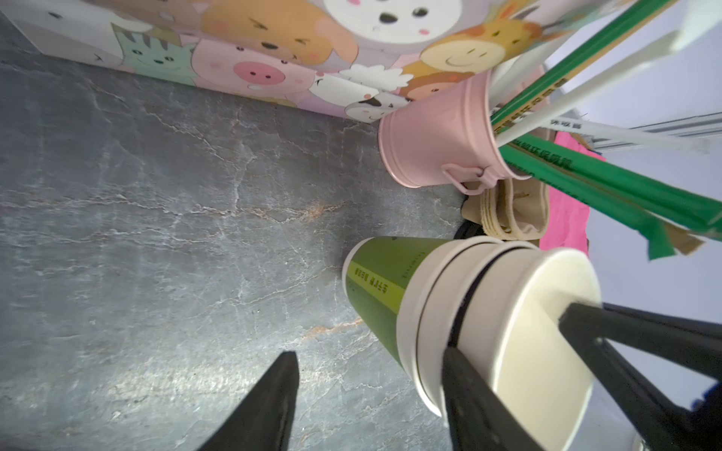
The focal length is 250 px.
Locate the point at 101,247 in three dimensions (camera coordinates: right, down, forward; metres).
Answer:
(-0.152, 0.013, 0.146)

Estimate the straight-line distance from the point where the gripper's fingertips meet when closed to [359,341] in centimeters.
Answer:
16.8

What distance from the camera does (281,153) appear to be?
201mm

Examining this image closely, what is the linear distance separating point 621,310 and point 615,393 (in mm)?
33

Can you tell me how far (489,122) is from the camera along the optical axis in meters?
0.161

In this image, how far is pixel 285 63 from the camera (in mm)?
134

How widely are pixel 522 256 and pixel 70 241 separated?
0.228 metres

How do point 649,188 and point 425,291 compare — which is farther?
point 649,188

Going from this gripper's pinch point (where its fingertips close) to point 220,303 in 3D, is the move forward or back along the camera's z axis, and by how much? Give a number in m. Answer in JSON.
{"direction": "forward", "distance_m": 0.087}

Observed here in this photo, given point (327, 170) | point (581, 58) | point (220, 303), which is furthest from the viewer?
point (327, 170)

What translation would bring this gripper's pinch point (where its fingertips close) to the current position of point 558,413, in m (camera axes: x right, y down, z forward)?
(0.090, 0.033, 0.022)

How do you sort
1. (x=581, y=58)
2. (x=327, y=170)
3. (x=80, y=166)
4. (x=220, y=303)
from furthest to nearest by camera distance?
1. (x=327, y=170)
2. (x=220, y=303)
3. (x=80, y=166)
4. (x=581, y=58)

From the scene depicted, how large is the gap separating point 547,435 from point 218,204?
0.219 m

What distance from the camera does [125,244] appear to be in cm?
15.1

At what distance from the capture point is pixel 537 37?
115mm

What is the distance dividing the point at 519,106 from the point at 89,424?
0.298 metres

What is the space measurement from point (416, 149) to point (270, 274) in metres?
0.154

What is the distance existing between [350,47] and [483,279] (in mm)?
109

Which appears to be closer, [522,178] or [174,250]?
[174,250]

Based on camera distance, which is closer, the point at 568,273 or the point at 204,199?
the point at 568,273

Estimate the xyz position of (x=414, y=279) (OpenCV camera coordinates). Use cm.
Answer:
(2.5, 2.6, 12.3)

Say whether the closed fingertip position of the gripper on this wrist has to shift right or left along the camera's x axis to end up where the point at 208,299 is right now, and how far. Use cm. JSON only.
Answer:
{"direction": "left", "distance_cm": 10.9}

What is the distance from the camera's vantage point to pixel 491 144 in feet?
0.550

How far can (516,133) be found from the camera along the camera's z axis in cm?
14.7

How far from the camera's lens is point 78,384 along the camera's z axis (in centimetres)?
14.3

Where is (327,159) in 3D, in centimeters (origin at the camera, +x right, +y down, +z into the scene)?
(-3.2, -5.2, 22.3)

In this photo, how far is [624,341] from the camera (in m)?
0.104
